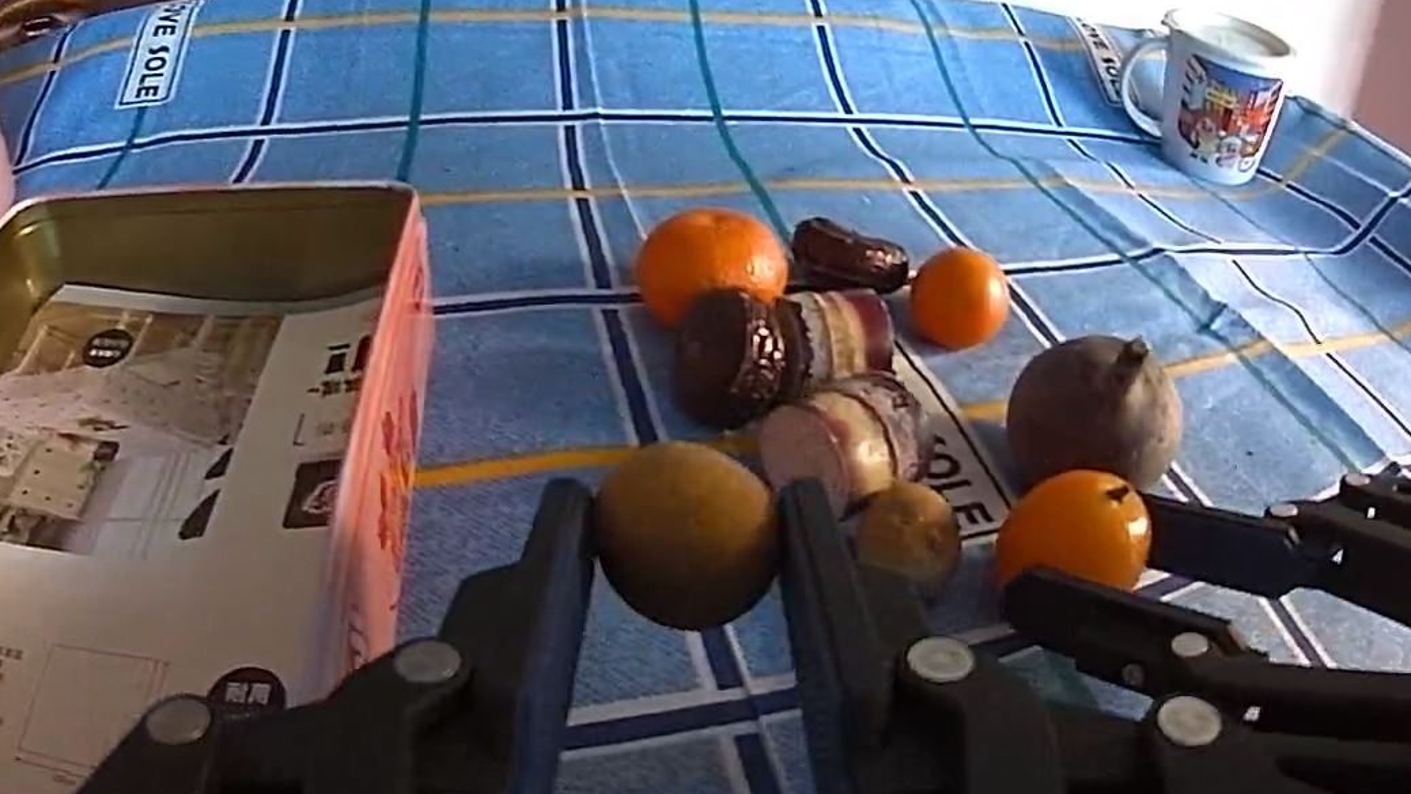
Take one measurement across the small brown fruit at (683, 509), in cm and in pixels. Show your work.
Real size ~ 2.6 cm
Endpoints: (677, 442), (694, 628)
Size in the image = sqrt((694 - 677)**2 + (628 - 442)**2) = 187 px
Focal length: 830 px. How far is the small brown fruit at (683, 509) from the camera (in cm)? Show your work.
Distance from the camera = focal length * real size / size in the image = 830 * 2.6 / 187 = 11.5 cm
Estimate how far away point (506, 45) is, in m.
0.424
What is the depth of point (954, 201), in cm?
37.5
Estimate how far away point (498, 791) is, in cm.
6.4
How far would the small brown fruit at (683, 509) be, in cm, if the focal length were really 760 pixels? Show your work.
Distance from the camera = focal length * real size / size in the image = 760 * 2.6 / 187 = 10.6 cm
